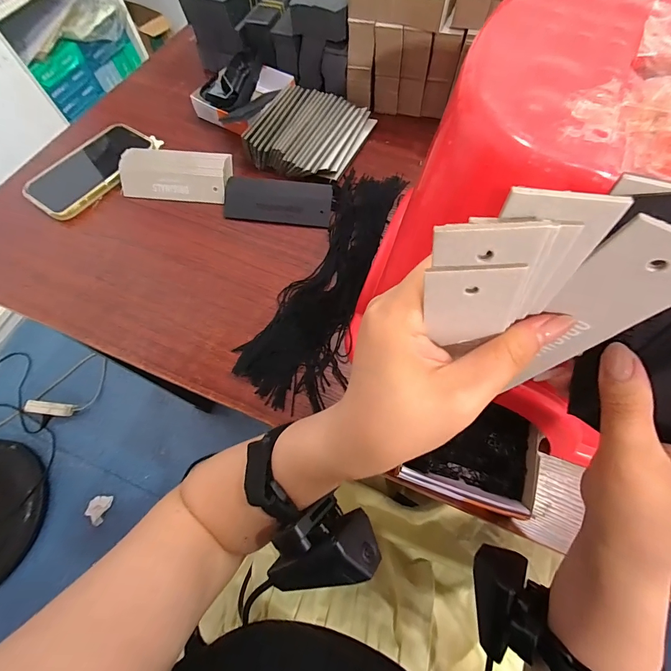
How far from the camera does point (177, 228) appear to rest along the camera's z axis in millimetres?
412

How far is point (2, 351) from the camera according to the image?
3.685ft

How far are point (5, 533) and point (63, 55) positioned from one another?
1427 mm

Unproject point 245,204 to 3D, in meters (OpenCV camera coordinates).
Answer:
(-0.107, -0.157, 0.414)

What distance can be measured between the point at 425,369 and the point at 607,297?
2.68 inches

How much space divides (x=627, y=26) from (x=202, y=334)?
373 mm

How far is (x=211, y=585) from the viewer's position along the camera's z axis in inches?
9.50

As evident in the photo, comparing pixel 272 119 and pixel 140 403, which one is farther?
pixel 140 403

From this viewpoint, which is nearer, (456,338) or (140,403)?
(456,338)

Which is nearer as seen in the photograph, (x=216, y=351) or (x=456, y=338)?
(x=456, y=338)

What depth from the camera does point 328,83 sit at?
0.475 metres

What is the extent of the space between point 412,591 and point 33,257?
0.544m

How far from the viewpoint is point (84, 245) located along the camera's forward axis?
0.395 metres

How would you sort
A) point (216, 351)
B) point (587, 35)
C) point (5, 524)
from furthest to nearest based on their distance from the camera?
point (5, 524)
point (216, 351)
point (587, 35)

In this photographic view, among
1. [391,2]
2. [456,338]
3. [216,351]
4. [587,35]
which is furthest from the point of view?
[391,2]

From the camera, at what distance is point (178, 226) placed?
41.3cm

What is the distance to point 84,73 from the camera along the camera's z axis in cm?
120.2

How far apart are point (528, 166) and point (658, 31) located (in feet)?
0.442

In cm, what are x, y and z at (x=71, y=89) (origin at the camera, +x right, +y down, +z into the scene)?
(-90.7, -84.5, 118.7)

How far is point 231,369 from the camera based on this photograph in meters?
0.338

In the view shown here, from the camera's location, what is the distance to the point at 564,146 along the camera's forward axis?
0.142 metres

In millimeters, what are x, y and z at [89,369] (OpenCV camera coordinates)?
(-767, 105, 1111)

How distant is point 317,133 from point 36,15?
1371mm
